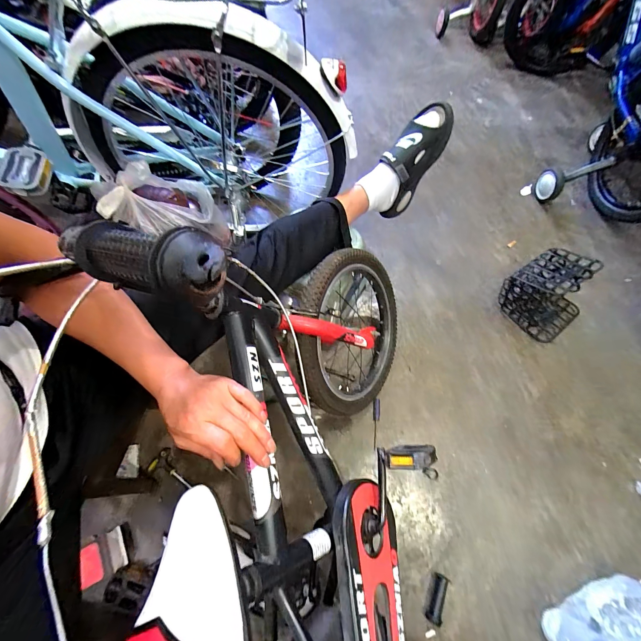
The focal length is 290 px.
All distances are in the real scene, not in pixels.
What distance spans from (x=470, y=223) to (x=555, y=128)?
70.7 centimetres

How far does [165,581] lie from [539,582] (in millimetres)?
803

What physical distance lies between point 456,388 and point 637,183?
100.7 cm

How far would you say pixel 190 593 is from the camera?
267 millimetres

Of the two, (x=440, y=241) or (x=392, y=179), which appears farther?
(x=440, y=241)

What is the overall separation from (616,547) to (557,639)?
0.817ft

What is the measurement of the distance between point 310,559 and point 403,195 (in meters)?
0.782

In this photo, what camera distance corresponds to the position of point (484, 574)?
25.27 inches

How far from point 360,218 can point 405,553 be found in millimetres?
955

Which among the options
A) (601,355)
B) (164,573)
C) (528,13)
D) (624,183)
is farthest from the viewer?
(528,13)

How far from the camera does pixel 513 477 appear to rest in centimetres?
71.7

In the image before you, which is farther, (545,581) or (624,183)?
(624,183)

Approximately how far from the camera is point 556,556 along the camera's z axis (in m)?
0.655

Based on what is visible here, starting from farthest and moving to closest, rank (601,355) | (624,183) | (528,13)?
(528,13) > (624,183) > (601,355)

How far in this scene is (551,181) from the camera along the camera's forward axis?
39.75 inches

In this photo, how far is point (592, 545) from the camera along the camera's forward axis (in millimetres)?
654

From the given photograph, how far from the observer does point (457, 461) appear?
0.736 m

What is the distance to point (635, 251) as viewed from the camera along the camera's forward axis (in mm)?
978

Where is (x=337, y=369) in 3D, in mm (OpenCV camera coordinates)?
(49, 138, 815)

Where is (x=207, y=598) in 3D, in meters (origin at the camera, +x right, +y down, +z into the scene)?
(-0.105, 0.257, 0.266)

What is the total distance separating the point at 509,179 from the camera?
1.143 meters

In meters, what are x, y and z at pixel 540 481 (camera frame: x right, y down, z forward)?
(0.538, 0.394, 0.710)

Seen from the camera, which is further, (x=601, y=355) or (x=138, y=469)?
(x=601, y=355)
